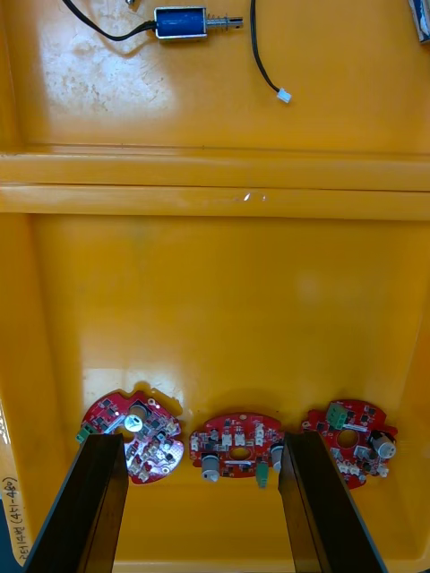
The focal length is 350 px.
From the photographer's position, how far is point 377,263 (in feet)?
0.869

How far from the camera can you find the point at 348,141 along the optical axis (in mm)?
236

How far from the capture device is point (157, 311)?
275 mm

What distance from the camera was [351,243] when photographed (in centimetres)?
25.9

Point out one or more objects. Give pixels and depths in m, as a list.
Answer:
- yellow bin (223, 295): 0.271 m

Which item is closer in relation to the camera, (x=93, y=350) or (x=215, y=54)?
(x=215, y=54)

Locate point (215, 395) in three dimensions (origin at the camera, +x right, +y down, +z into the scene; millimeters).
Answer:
(8, 101, 302)

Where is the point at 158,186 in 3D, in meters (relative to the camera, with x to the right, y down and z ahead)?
(-0.025, -0.047, 0.183)

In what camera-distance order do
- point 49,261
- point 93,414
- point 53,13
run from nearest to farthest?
point 53,13, point 49,261, point 93,414

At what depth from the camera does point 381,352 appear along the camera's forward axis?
29.1cm

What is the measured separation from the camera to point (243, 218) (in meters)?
0.252

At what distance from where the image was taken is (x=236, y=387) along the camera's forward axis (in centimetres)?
29.9

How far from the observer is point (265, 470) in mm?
318

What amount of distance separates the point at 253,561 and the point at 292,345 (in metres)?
0.182

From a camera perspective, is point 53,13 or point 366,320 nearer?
point 53,13

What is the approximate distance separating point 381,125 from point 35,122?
0.230 metres

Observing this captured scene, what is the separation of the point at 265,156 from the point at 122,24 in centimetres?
12.1

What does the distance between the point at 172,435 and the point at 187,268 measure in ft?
0.479
